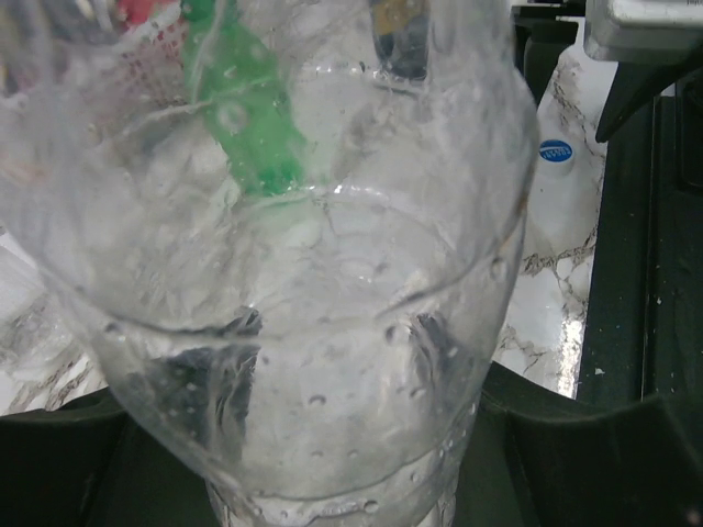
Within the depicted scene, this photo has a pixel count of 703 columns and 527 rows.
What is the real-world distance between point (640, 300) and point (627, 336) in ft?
0.097

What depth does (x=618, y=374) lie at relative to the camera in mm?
249

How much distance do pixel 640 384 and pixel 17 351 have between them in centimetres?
41.6

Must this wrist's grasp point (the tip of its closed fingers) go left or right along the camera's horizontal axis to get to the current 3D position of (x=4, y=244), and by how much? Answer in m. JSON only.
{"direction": "left", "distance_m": 0.300}

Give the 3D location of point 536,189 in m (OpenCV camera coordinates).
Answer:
(0.138, -0.060, 0.325)

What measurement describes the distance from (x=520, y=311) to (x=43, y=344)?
33.5 cm

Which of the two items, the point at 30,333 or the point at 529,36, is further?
the point at 30,333

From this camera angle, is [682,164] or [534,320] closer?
[534,320]

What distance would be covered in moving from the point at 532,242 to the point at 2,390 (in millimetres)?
381

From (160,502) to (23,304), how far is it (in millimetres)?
342

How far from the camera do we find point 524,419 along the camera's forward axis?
6.1 centimetres

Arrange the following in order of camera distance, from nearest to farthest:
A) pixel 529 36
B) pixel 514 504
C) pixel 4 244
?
1. pixel 514 504
2. pixel 529 36
3. pixel 4 244

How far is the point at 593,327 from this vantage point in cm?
26.4

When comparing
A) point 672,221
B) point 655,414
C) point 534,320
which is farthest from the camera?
point 672,221

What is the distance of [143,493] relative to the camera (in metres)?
0.070

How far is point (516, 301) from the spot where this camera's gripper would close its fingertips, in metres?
0.170

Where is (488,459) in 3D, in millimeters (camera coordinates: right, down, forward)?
(22, 31, 69)

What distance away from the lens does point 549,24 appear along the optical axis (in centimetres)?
22.5

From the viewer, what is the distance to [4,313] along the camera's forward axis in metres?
0.330

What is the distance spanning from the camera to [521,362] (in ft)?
0.838

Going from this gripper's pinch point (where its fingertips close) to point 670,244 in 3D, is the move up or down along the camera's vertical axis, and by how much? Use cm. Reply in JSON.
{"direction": "up", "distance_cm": 3.5}

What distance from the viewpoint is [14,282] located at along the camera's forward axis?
34.7 cm

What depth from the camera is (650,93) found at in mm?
267

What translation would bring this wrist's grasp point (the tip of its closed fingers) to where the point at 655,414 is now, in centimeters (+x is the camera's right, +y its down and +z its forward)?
(3.1, -0.7, -11.4)

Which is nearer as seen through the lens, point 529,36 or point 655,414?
point 655,414

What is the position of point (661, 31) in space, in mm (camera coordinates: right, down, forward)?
(117, -91, 163)

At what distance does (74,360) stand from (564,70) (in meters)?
0.476
